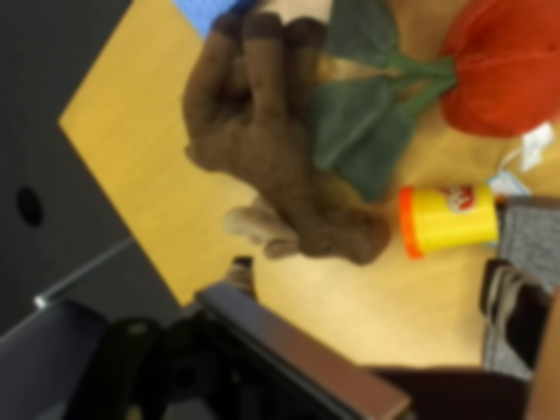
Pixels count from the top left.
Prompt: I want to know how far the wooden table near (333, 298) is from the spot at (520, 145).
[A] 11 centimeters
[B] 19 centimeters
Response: B

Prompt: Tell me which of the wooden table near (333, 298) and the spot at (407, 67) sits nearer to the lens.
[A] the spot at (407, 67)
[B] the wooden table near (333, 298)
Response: A

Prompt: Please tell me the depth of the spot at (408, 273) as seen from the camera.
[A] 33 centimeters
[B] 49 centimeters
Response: A

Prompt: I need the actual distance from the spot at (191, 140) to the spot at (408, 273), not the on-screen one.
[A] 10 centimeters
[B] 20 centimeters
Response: B

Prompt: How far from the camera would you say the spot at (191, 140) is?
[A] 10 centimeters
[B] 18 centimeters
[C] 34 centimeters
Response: C

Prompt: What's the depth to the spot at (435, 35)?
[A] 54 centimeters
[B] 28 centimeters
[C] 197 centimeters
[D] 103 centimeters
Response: B

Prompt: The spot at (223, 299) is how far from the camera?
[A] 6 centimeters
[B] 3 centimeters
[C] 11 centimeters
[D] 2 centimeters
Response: C

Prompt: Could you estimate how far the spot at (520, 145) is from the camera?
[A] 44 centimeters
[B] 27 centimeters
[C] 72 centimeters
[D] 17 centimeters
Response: B

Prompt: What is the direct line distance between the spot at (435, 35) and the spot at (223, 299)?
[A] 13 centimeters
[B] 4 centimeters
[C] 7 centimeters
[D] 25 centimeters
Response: D

